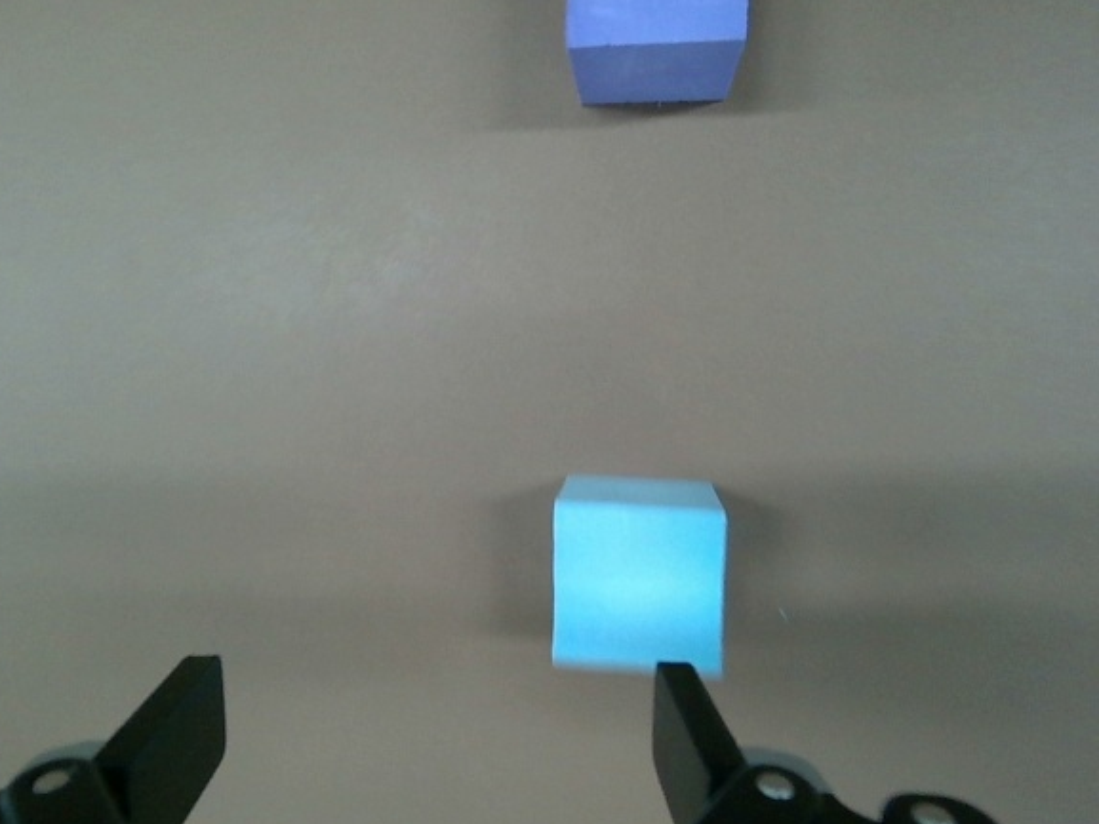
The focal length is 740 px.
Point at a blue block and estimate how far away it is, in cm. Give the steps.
Position in the image: (656, 18)
Opposite edges: (566, 27), (745, 27)
Size in pixels = 745 - 566 = 179 px
Real size ≈ 5.9 cm
Distance from the camera = focal length * real size / size in pixels = 740 * 5.9 / 179 = 24.4 cm
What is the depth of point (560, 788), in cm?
33.8
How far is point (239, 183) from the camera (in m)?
0.340
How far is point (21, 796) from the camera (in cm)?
10.2
